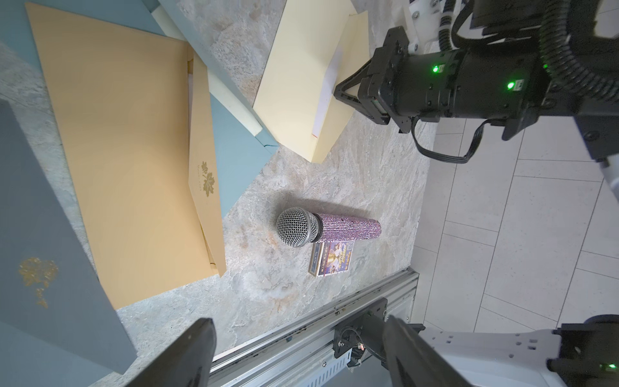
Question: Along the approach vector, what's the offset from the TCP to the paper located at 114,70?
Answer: 13.0 cm

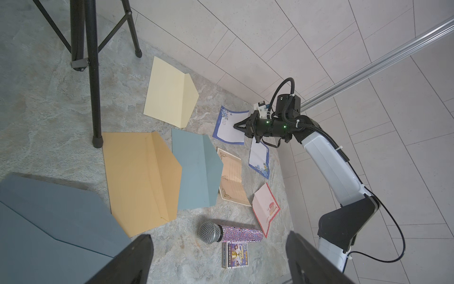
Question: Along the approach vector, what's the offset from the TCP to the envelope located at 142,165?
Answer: 25.9 cm

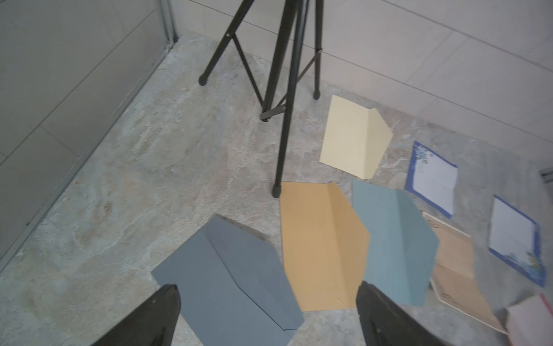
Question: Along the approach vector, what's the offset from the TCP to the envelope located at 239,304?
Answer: 12.3 cm

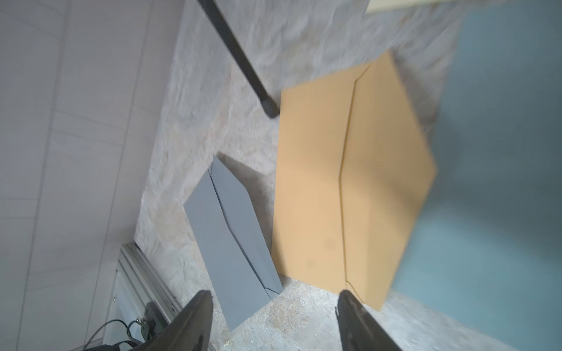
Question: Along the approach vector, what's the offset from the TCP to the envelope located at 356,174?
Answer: 12.0 cm

